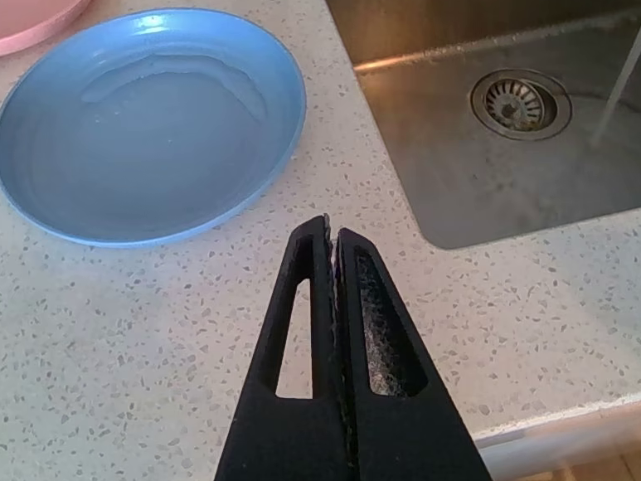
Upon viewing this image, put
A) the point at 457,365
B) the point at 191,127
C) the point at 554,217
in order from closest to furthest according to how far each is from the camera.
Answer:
1. the point at 457,365
2. the point at 191,127
3. the point at 554,217

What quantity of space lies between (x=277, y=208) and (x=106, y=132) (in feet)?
0.446

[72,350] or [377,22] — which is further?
[377,22]

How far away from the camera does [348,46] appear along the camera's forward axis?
69.8cm

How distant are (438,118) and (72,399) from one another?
1.836 feet

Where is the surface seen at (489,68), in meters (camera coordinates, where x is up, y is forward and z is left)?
(0.226, 0.736, -0.220)

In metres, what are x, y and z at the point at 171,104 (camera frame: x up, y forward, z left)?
(0.096, 0.378, 0.106)

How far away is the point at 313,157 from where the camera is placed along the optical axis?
35.6cm

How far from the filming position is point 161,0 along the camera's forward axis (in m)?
0.448

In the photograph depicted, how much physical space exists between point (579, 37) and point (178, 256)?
26.77 inches

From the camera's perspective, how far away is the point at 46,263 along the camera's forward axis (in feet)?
1.025

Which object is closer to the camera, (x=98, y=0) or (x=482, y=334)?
(x=482, y=334)

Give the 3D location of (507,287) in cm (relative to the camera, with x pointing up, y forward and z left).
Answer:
(-2.6, 30.4, -10.2)

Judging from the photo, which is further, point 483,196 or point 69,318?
point 483,196

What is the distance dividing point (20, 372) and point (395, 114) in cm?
54.5

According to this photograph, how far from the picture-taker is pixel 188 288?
0.997 ft

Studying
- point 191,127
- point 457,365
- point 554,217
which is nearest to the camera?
point 457,365

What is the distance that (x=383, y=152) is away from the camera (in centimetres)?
35.9

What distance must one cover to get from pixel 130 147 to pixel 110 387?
16.6 centimetres

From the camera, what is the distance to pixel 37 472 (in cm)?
24.9

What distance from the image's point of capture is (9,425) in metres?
0.261

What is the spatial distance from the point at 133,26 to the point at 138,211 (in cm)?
15.7

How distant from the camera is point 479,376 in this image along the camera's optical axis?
277mm
